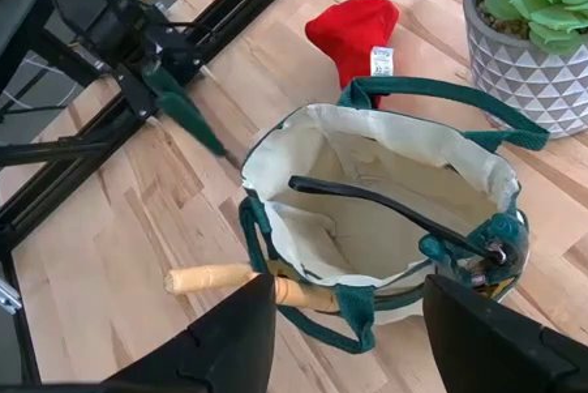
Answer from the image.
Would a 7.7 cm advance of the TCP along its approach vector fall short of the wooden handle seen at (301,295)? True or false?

true

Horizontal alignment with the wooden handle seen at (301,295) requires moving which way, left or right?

Going by the photo, left.

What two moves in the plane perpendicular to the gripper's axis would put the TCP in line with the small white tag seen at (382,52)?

Shift 5.3 cm right and 6.1 cm up.

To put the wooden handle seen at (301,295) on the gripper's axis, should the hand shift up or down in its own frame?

Shift down.

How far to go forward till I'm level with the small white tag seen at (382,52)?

Around 35.4 cm to go.

